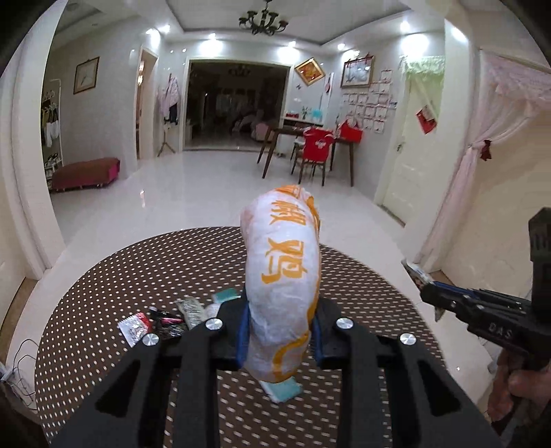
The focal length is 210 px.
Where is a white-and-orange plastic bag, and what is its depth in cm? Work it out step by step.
Pixel: (280, 224)
Edges: (245, 285), (319, 282)
Size in the image = √((319 − 245)² + (285 − 282)²) = 74 px
Actual size ≈ 3.3 cm
Distance from the camera = focal length × actual size ÷ size in the image = 210 × 3.3 ÷ 74 = 9.4 cm
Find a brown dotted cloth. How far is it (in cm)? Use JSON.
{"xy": [169, 273], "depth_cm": 29.3}
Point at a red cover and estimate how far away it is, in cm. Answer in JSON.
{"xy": [100, 171], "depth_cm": 201.8}
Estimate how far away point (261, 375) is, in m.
0.091
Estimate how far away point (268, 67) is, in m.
3.616
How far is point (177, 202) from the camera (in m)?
2.020
